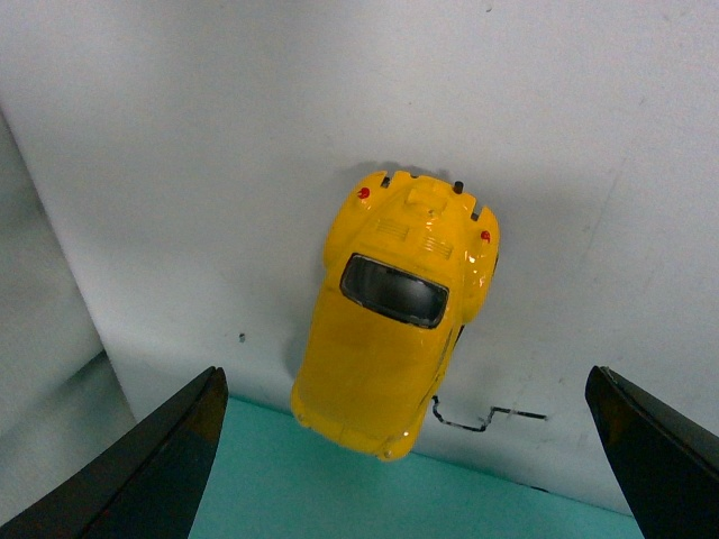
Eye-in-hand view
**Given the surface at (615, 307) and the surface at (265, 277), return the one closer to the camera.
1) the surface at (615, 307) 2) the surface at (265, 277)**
1

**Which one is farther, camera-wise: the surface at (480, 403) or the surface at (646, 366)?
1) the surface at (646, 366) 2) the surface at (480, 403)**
2

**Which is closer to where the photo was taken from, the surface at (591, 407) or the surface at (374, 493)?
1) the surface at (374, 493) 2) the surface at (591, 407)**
2

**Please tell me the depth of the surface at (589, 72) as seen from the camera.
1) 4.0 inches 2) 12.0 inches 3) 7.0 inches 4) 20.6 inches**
1

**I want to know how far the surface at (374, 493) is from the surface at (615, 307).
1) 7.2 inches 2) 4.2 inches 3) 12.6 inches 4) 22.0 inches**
2

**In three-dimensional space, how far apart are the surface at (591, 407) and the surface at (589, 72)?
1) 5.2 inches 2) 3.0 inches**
2

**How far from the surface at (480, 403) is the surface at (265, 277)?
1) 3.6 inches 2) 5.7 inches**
1

